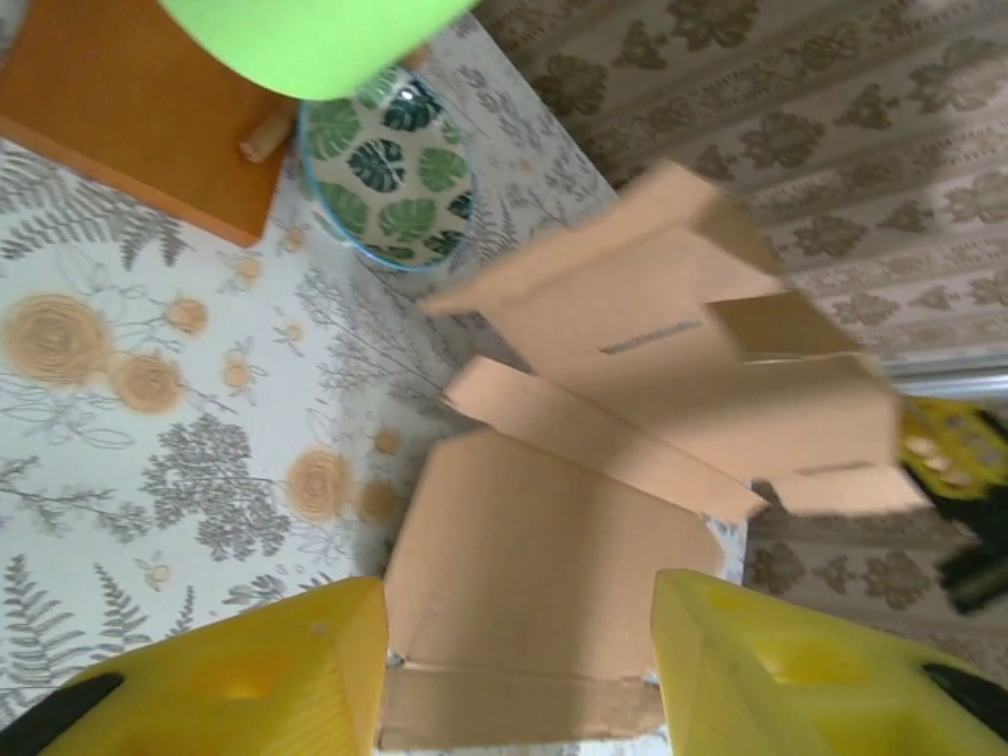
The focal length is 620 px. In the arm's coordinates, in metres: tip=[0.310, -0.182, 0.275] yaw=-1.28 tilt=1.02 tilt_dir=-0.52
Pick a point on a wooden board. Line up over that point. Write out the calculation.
Wooden board: pixel (134, 103)
Going straight down, the gripper lands at: (58, 534)
Gap right in the picture ≈ 0.006 m
Gap up in the picture ≈ 0.197 m
Picture right, in the arm's axes = (cos(yaw), sin(yaw)) = (cos(-1.28), sin(-1.28)) = (0.287, -0.958)
Picture up, in the arm's axes = (-sin(yaw), cos(yaw)) = (0.958, 0.287)
Move = gap right · picture right + gap up · picture up = 0.006 · (0.287, -0.958) + 0.197 · (0.958, 0.287) = (0.190, 0.051) m
Target = tip + move = (0.310, -0.182) + (0.190, 0.051) = (0.500, -0.131) m
Length of the move = √(0.190² + 0.051²) = 0.197 m
Lined up before moving (within 0.02 m)? 0.197 ≥ 0.02, so no
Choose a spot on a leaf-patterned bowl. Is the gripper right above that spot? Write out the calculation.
Leaf-patterned bowl: pixel (386, 174)
Going straight down, the gripper lands at: (58, 534)
Gap right in the picture ≈ 0.152 m
Gap up in the picture ≈ 0.220 m
Picture right, in the arm's axes = (cos(yaw), sin(yaw)) = (cos(-1.28), sin(-1.28)) = (0.287, -0.958)
Picture up, in the arm's axes = (-sin(yaw), cos(yaw)) = (0.958, 0.287)
Move = gap right · picture right + gap up · picture up = 0.152 · (0.287, -0.958) + 0.220 · (0.958, 0.287) = (0.254, -0.082) m
Target = tip + move = (0.310, -0.182) + (0.254, -0.082) = (0.564, -0.264) m
Length of the move = √(0.254² + (-0.082)²) = 0.267 m
Lined up (within 0.02 m)? 0.267 ≥ 0.02, so no
